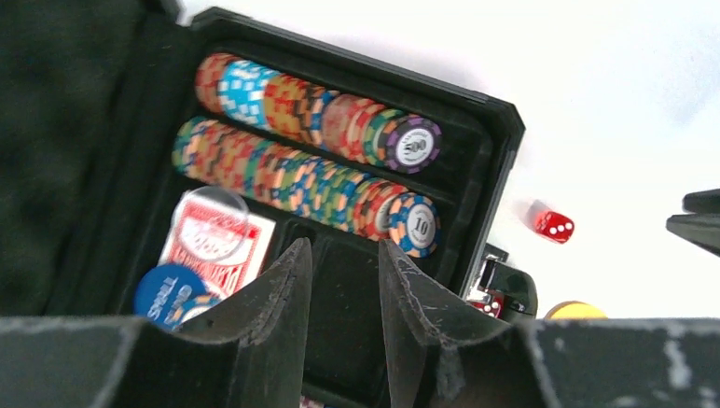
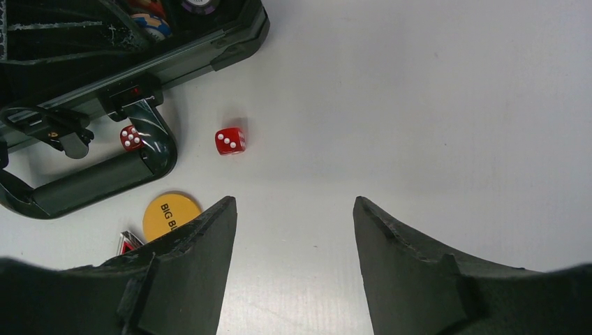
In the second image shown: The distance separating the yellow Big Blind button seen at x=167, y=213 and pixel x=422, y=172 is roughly 19.3 centimetres.
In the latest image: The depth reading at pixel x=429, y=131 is 21.9 centimetres.
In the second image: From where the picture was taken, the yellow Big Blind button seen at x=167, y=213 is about 22.9 centimetres away.
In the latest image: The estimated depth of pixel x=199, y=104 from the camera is 23.2 centimetres.
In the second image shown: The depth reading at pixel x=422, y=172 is 21.9 centimetres.
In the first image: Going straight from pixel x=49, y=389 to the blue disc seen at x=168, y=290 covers 25.1 centimetres.
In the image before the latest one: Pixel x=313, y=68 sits 25.5 centimetres from the camera.
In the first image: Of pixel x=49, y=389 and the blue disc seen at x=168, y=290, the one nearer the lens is pixel x=49, y=389.
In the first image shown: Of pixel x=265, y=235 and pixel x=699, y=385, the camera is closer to pixel x=699, y=385.
